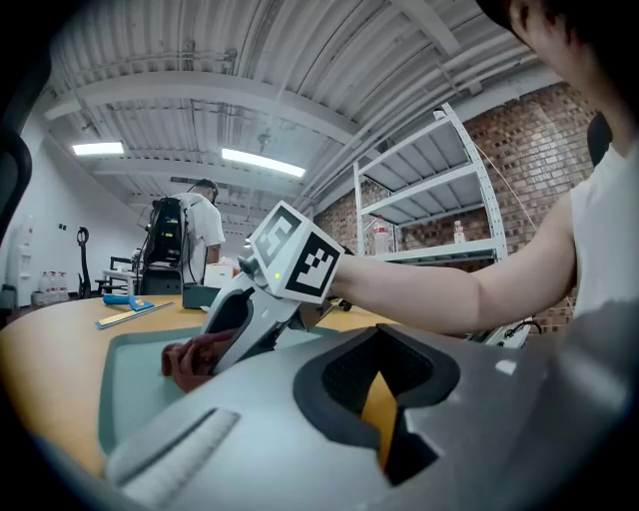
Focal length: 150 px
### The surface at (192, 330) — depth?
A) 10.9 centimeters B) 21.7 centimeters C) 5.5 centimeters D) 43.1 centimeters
B

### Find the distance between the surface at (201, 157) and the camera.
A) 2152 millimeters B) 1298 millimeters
A

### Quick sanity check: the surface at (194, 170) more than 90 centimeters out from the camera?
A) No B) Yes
B

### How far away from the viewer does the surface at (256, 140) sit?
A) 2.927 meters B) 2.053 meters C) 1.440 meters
B

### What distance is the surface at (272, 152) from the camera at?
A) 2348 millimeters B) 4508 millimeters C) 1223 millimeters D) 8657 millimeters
A

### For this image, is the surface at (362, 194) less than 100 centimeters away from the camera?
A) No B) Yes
A

